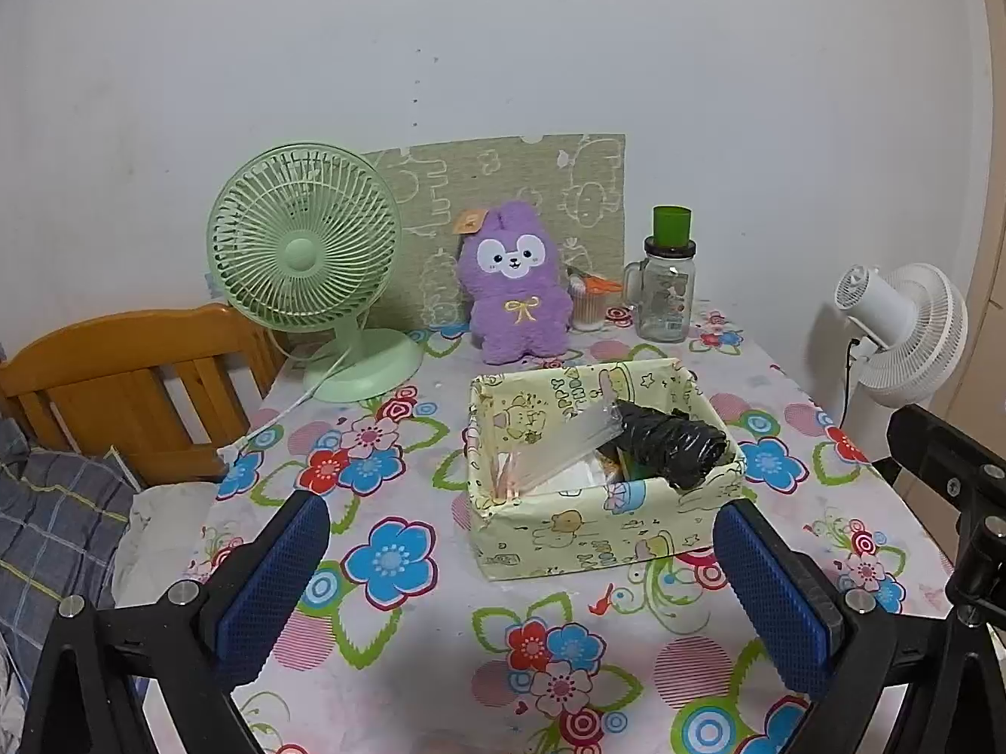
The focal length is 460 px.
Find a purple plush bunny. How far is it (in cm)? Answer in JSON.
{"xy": [511, 258], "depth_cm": 60.1}
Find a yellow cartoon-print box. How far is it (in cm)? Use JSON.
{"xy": [590, 527], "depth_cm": 29.8}
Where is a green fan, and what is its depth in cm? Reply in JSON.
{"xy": [306, 224], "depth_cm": 41.4}
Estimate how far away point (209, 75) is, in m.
0.475
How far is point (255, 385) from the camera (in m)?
0.690
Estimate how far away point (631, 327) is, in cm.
68.8
